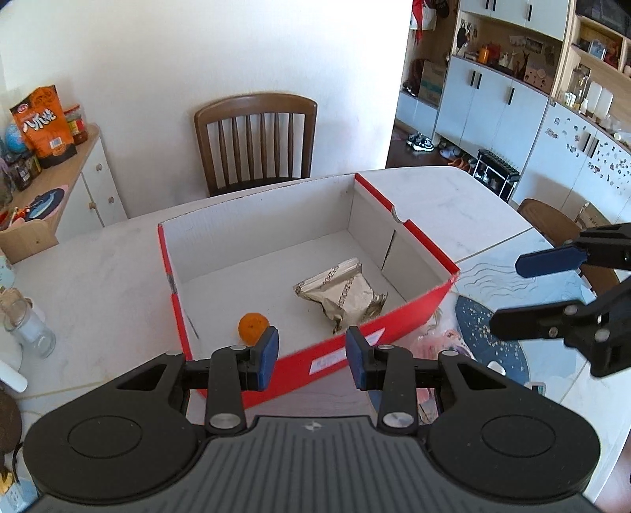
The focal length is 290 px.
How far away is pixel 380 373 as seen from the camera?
0.094m

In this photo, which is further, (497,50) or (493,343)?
(497,50)

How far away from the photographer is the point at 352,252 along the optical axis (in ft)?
1.463

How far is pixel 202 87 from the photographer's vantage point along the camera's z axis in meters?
0.837

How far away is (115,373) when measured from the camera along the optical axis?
0.287 m

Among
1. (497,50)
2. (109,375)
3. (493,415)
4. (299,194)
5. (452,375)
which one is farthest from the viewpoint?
(497,50)

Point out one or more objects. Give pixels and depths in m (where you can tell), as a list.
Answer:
- dark blue mat [489, 336]
- pink packet [428, 345]: 0.317 m
- wooden chair [256, 138]: 1.025 m
- crumpled silver snack packet [347, 294]: 0.358 m
- glass jar [28, 328]
- red cardboard box [410, 320]: 0.301 m

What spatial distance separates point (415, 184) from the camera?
0.579m

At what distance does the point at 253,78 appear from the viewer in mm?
855

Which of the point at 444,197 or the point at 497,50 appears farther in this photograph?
the point at 497,50

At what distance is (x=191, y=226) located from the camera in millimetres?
365

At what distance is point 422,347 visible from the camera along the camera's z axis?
32.1 cm

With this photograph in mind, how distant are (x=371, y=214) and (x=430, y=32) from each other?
2799 millimetres

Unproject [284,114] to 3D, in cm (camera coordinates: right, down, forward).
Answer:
(-9.9, -53.1, 96.0)

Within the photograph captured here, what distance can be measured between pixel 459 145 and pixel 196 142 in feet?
7.059

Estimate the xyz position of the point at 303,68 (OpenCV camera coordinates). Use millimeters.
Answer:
(-28, -671, 860)

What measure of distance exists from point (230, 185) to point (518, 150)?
6.592 ft

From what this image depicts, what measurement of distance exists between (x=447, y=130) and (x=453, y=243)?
7.616ft
